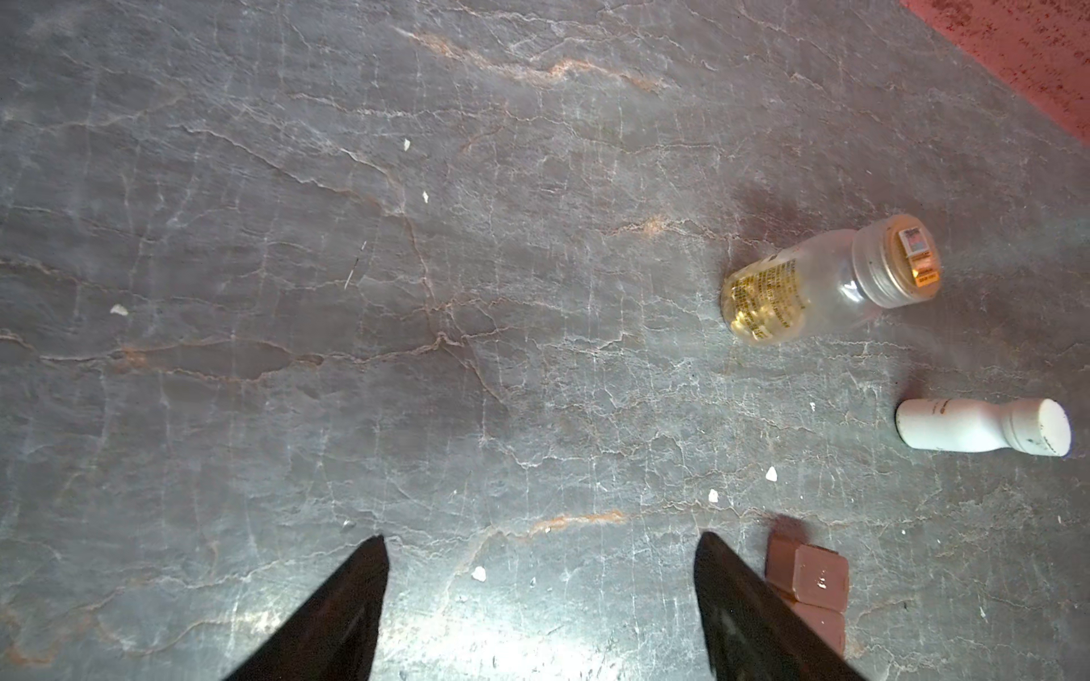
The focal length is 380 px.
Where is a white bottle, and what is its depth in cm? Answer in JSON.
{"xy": [967, 417], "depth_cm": 25.6}
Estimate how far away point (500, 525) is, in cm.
19.3
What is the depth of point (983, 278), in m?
0.36
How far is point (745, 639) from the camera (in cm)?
7.3
